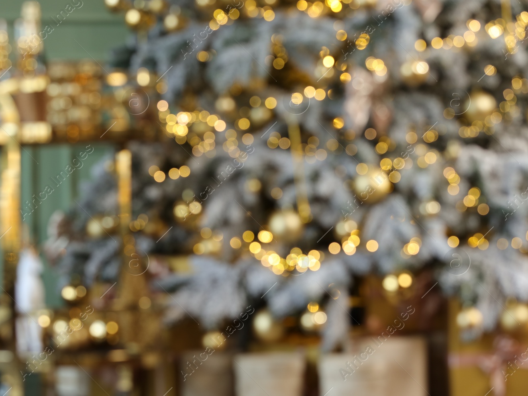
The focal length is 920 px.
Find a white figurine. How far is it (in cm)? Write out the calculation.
Location: (29, 301)
Endpoints: (28, 353), (29, 248)
Size in pixels = √((29 - 28)² + (353 - 248)²) = 105 px
Physical size ≈ 29.0 cm
Distance = focal length · physical size / size in pixels = 920 · 29.0 / 105 = 254.1 cm
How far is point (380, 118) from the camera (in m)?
2.655
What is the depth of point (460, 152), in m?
2.688
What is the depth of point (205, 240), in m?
2.822
